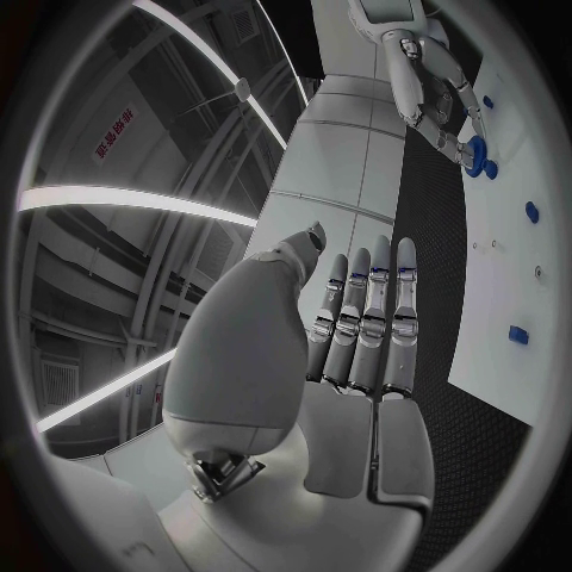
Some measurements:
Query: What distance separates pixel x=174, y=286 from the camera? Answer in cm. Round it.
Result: Pixel x=174, y=286 sits about 215 cm away.
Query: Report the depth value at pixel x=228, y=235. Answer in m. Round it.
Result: Somewhere near 2.78 m.
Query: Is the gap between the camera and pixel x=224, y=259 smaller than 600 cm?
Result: Yes.
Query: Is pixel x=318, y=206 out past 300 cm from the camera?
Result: No.
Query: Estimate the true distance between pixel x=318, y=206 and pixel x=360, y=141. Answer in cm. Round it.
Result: It's about 74 cm.
